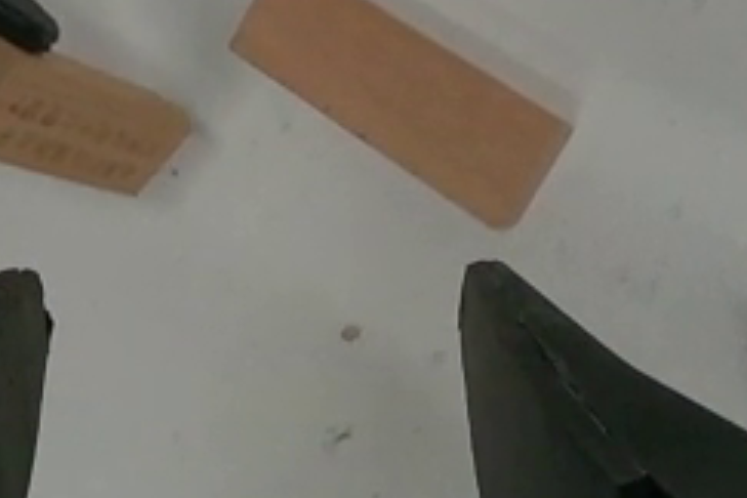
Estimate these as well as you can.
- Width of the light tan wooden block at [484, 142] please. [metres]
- Approximately 0.030 m
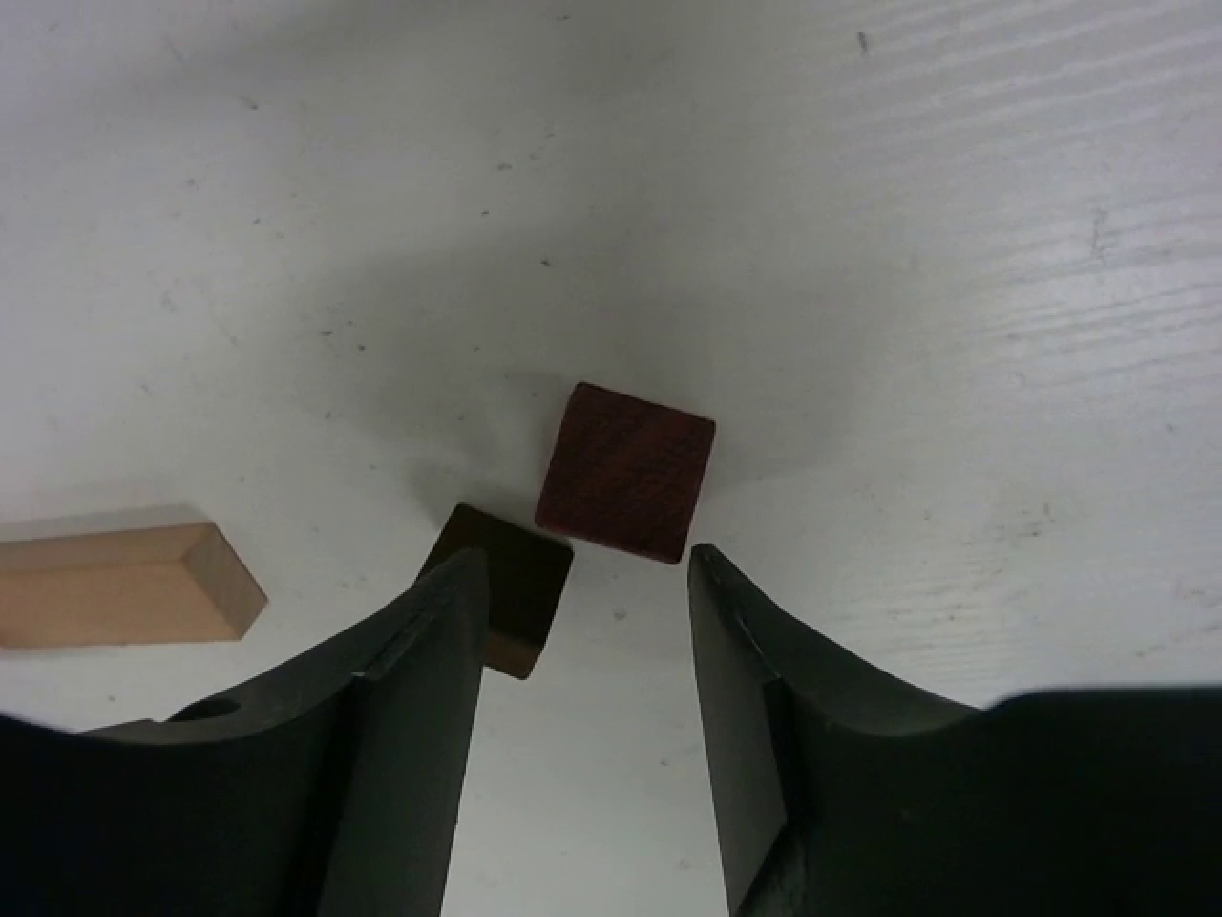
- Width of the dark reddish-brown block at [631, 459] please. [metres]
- Approximately 0.029 m
